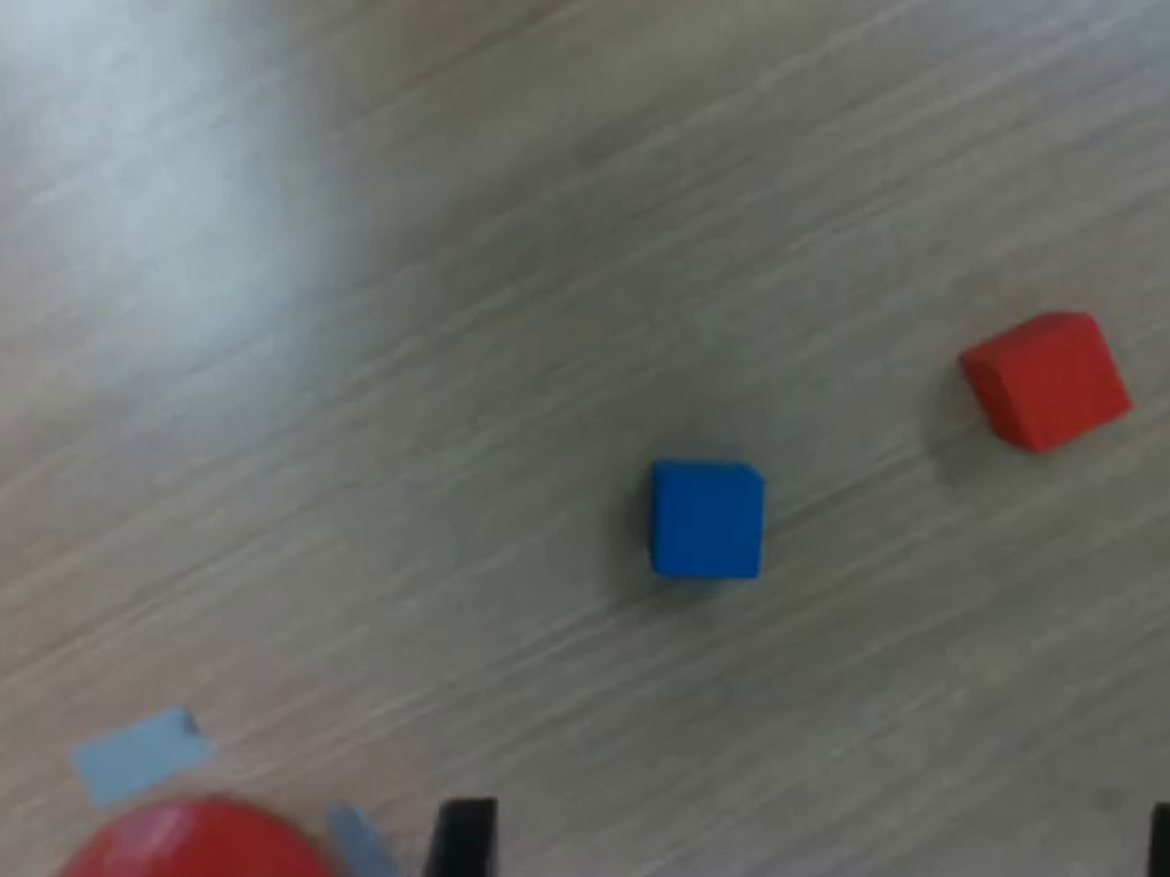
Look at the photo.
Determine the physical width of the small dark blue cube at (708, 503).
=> 2.6 cm
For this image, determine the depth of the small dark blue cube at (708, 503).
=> 26.8 cm
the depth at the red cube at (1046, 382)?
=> 26.7 cm
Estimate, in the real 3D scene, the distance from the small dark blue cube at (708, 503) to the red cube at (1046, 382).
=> 8.5 cm
